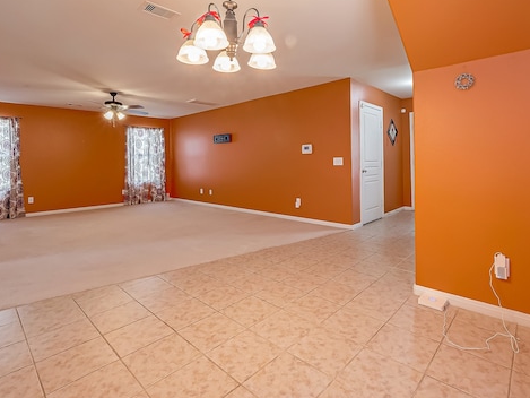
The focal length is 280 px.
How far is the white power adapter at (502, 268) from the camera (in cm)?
202.0
